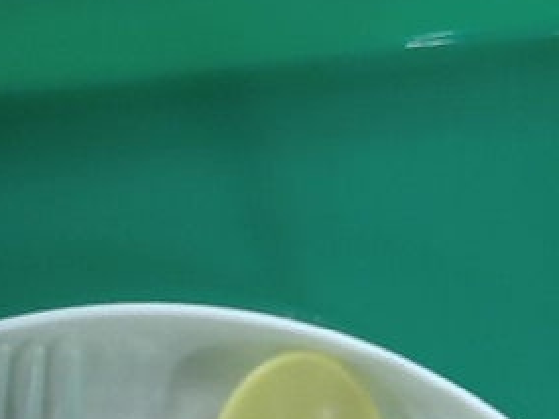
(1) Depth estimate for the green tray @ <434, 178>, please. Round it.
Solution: I'd say 16cm.
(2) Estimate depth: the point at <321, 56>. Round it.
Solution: Close to 16cm.
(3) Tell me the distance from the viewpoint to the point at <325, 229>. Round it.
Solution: 16cm.
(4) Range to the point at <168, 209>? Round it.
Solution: It's roughly 16cm from the lens.
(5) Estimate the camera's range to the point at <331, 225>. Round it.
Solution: The point at <331, 225> sits about 16cm away.
